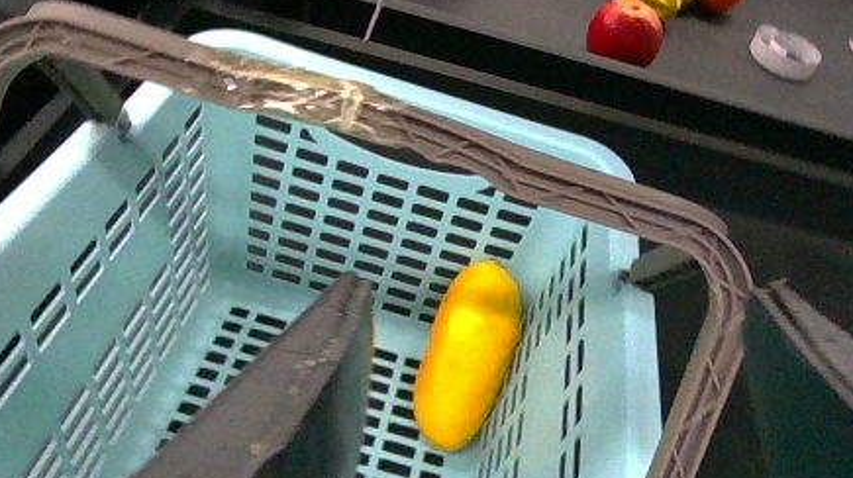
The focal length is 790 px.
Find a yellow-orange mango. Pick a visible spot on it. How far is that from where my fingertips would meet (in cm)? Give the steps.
Where the fingertips would meet: at (548, 320), depth ≈ 10.2 cm
Yellow-orange mango: at (467, 353), depth ≈ 49.0 cm
Ahead = object depth - fingertip depth = 49.0 - 10.2 = 38.8 cm
Right of the fingertips ≈ -1.6 cm
Down from the fingertips ≈ 10.3 cm
Distance = sqrt(ahead^2 + right^2 + down^2) = sqrt(38.8^2 + (-1.6)^2 + 10.3^2) = 40.2 cm
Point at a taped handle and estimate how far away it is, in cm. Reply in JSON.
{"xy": [324, 96], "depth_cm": 24.6}
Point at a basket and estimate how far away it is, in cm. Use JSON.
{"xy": [620, 261], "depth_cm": 42.3}
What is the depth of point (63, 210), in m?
0.340
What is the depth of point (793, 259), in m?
0.797
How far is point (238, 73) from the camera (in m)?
0.250
